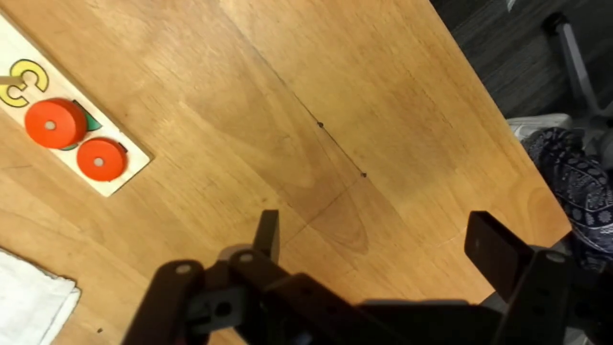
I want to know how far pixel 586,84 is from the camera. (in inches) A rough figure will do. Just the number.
42
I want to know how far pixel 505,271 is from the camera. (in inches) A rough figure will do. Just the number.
5
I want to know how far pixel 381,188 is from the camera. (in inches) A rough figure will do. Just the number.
14
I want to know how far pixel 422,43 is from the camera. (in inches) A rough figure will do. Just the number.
12
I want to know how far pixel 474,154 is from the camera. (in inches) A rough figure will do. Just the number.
14
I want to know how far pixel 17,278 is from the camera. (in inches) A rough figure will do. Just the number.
13
